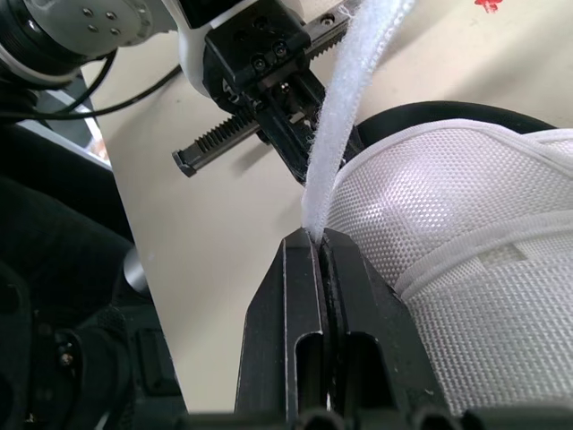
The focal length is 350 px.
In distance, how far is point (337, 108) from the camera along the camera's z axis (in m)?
0.069

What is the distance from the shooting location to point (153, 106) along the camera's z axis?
1.070 ft

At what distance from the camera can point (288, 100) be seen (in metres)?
0.152

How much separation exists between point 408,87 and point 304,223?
158mm

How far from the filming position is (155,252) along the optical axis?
10.43 inches

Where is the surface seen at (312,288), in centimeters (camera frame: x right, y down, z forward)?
(0.5, 1.4, 6.9)

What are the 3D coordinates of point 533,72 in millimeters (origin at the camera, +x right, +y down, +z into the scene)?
(132, -78, 184)

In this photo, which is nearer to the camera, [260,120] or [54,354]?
[260,120]

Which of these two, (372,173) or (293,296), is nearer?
(293,296)

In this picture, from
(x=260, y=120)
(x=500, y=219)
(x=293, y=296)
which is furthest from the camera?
(x=260, y=120)

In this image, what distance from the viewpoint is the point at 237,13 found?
139 mm

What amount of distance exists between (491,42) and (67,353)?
0.335 m

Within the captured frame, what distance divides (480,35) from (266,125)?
15.3cm

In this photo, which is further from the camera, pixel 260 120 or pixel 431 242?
pixel 260 120

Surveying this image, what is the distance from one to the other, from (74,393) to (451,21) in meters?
0.342

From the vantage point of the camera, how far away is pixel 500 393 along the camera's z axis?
6.6 cm

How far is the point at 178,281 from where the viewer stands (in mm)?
247

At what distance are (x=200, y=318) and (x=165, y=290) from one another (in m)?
0.039

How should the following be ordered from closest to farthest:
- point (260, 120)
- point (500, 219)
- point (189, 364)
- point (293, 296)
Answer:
point (293, 296)
point (500, 219)
point (260, 120)
point (189, 364)

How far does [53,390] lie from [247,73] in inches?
8.96

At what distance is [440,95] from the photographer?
7.98 inches

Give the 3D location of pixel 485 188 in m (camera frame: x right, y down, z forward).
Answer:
(0.056, -0.008, 0.098)

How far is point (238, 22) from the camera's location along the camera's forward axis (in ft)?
0.454
